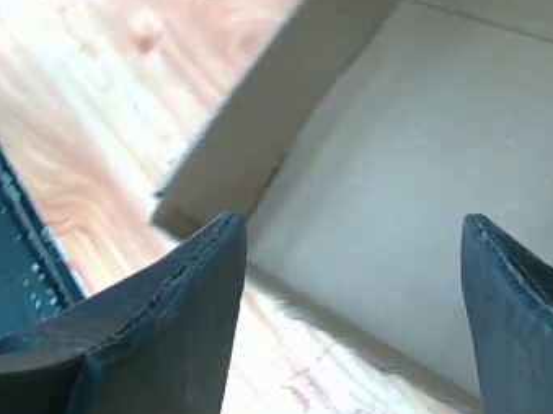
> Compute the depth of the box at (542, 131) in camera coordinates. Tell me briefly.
Depth: 29.6 cm.
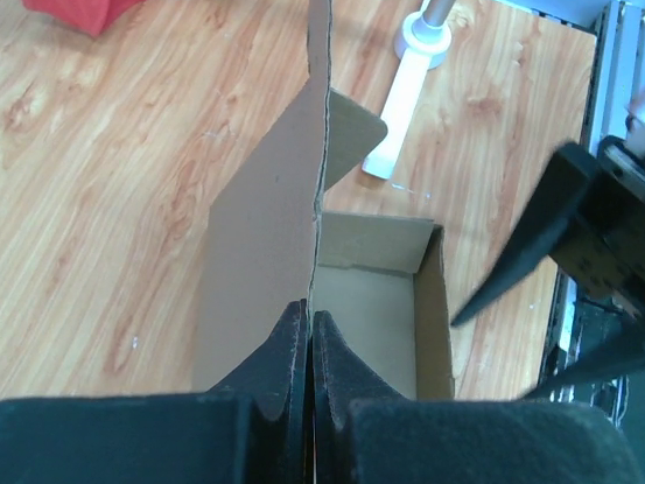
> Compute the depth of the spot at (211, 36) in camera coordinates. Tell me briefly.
Depth: 49.8 cm.
